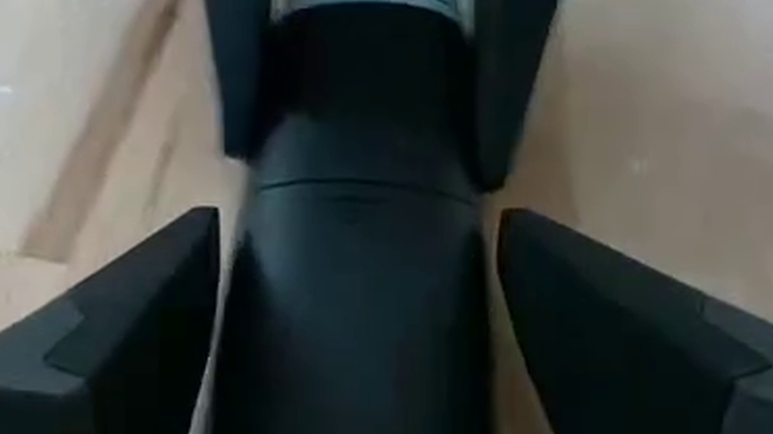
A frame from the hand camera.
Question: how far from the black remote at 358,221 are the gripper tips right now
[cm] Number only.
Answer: 1.1

